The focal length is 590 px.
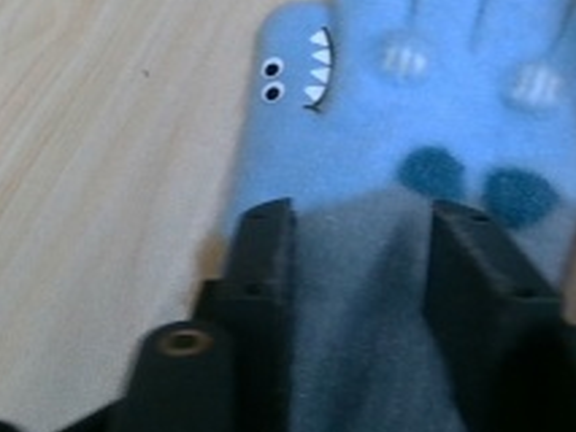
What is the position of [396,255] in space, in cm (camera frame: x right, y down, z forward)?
(1.9, 0.7, 10.2)

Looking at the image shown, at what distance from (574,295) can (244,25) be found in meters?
0.098

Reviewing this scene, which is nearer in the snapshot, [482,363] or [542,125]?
[482,363]

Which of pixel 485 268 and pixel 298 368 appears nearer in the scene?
pixel 485 268

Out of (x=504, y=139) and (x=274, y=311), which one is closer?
(x=274, y=311)

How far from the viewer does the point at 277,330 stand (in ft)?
0.245

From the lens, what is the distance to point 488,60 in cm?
13.0

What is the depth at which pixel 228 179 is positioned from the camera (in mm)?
131

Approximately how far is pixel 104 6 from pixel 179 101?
0.035 m

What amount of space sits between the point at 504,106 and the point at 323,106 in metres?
0.040

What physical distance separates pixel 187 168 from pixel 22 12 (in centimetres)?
6.4

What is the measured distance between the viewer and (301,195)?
0.121 meters

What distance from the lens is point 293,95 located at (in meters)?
0.133

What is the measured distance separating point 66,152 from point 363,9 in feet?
0.252

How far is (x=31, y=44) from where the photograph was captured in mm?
147

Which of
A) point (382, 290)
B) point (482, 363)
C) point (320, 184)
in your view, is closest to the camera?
point (482, 363)

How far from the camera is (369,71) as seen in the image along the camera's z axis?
130 mm

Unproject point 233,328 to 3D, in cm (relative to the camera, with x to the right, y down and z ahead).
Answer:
(-0.7, 1.4, 7.5)

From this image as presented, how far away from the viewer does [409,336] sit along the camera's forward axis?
99 millimetres

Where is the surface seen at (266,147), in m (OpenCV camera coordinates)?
(-0.005, -0.015, 0.131)

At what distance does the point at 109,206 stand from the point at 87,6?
55 mm

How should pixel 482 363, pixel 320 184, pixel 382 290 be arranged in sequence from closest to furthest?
pixel 482 363, pixel 382 290, pixel 320 184

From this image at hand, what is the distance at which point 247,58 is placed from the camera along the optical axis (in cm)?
14.1
